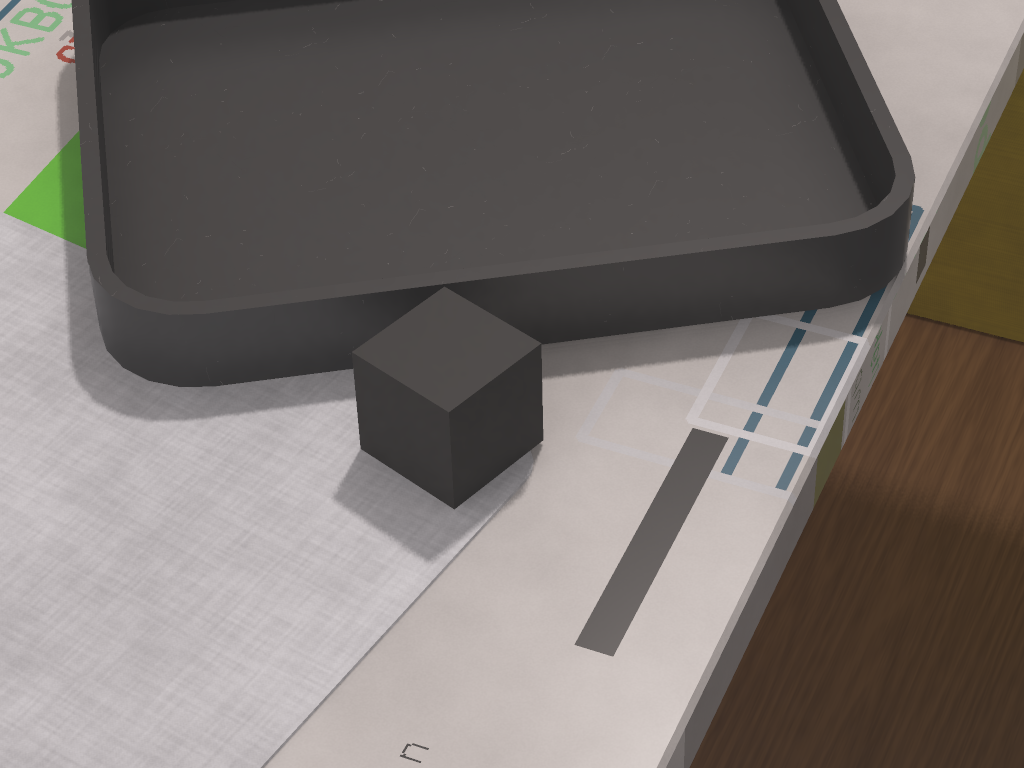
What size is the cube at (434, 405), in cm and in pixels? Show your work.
Actual size ≈ 6.7 cm
Edges: (371, 455), (526, 335)
Apparent size = sqrt((526 - 371)^2 + (455 - 335)^2) = 196 px
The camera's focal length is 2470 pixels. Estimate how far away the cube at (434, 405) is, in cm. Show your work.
Depth = focal length * actual size / apparent size = 2470 * 6.7 / 196 = 84.4 cm
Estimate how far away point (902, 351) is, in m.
2.035
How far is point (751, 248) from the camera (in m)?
0.839
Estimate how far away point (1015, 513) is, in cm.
189.4
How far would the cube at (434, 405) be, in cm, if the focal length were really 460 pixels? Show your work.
Depth = focal length * actual size / apparent size = 460 * 6.7 / 196 = 15.7 cm
